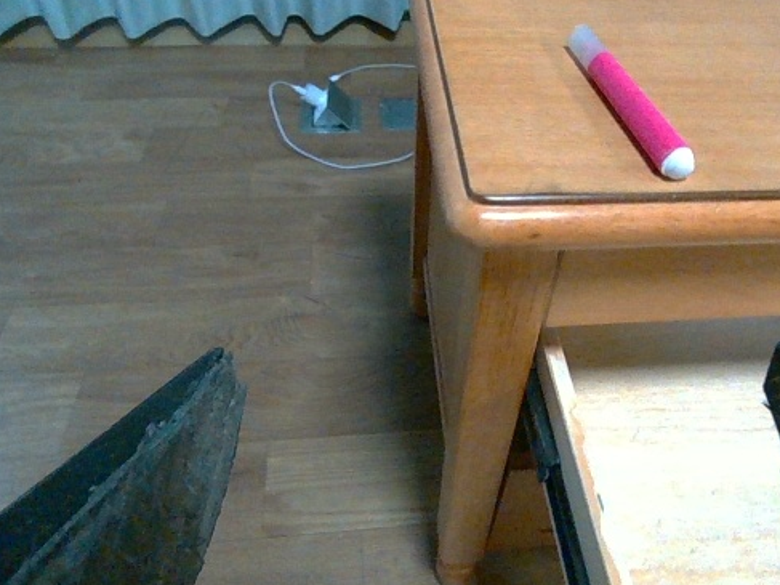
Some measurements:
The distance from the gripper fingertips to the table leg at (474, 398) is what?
About 28.5cm.
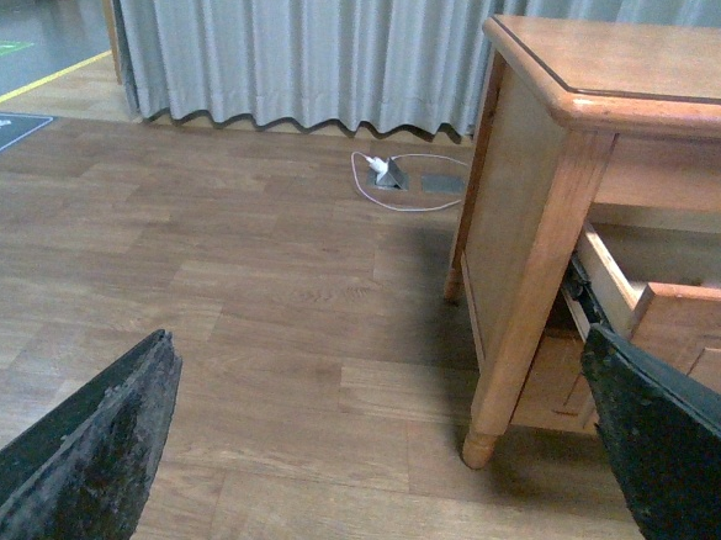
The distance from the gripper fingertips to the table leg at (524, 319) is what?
About 44.8cm.
